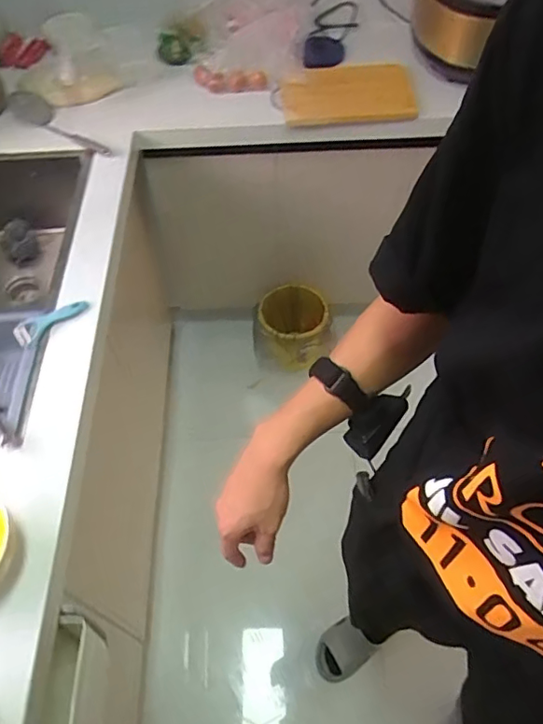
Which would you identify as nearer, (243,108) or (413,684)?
(413,684)

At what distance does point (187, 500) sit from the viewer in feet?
7.153

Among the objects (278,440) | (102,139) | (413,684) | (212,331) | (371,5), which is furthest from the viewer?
(212,331)

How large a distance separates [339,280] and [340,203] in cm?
29.4

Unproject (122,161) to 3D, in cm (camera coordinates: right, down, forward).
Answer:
(-32.6, -43.8, 117.9)

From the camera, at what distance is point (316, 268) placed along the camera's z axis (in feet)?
5.731

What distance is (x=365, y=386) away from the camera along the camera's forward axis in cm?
51.1

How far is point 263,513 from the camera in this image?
0.519 m

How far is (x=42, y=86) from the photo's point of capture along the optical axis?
125.4 centimetres

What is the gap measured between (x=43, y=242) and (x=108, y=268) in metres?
0.415

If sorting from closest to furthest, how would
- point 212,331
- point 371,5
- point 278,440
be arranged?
point 278,440
point 371,5
point 212,331

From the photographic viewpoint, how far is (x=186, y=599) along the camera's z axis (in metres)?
2.166

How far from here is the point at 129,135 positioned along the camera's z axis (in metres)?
1.233

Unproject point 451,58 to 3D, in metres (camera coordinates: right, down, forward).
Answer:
(0.421, -0.712, 1.262)

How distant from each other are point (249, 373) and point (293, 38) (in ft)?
3.947

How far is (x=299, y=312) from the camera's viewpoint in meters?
1.679

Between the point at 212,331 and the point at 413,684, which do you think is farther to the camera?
the point at 212,331

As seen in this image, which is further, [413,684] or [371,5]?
[371,5]

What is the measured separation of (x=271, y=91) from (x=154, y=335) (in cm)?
99.4

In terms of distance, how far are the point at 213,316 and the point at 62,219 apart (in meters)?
0.585

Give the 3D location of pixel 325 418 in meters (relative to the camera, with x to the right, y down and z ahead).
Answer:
(0.051, 0.054, 0.512)

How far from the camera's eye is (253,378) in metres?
2.134

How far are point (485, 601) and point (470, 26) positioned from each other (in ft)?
4.324
